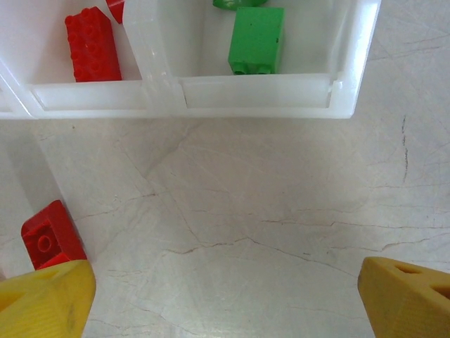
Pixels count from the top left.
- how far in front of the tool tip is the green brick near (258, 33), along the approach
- Roughly 13.2 centimeters.
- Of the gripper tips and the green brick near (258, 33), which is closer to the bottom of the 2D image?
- The gripper tips.
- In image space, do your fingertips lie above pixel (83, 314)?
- Yes.
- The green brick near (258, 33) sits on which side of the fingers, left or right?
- Right.
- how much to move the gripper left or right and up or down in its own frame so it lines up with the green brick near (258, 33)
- Right: 2.2 centimeters, then up: 7.3 centimeters.
